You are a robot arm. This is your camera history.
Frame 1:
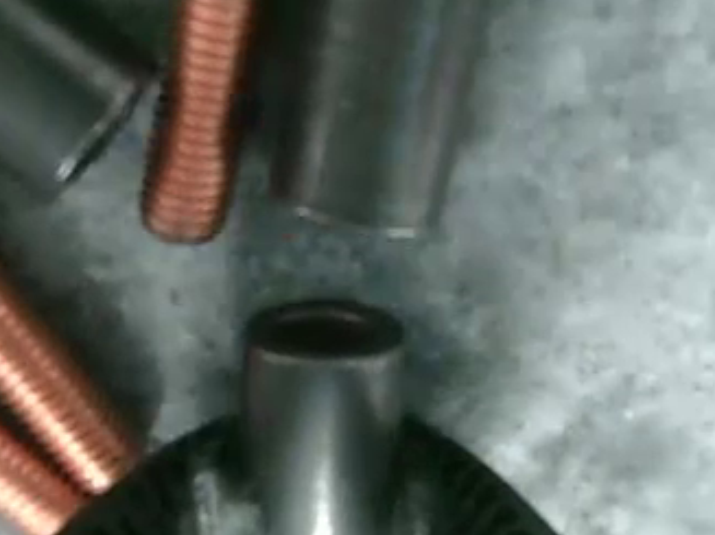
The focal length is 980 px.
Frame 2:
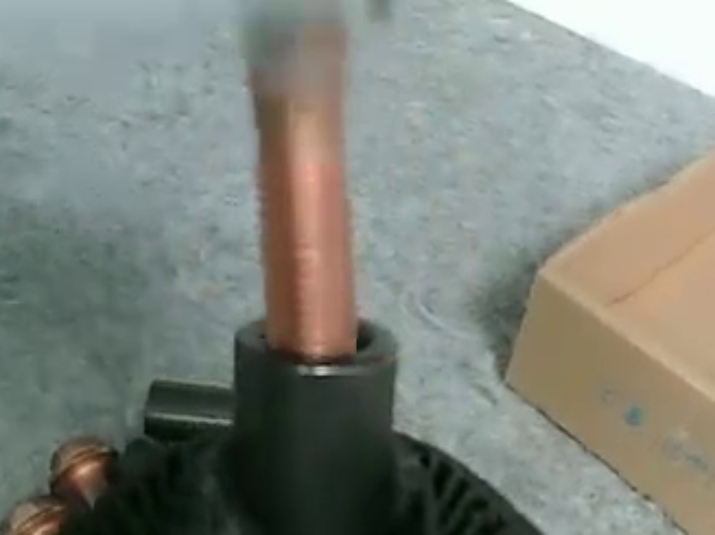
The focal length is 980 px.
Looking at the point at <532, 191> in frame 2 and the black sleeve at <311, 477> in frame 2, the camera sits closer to the black sleeve at <311, 477> in frame 2.
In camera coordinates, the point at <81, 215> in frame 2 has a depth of 14 inches.
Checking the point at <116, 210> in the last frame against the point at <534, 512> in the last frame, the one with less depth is the point at <534, 512> in the last frame.
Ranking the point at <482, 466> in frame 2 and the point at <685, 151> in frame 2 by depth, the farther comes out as the point at <685, 151> in frame 2.
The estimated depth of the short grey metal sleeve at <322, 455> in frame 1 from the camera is 4 inches.
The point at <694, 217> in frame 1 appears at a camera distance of 5 inches.
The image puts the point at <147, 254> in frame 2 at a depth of 14 inches.
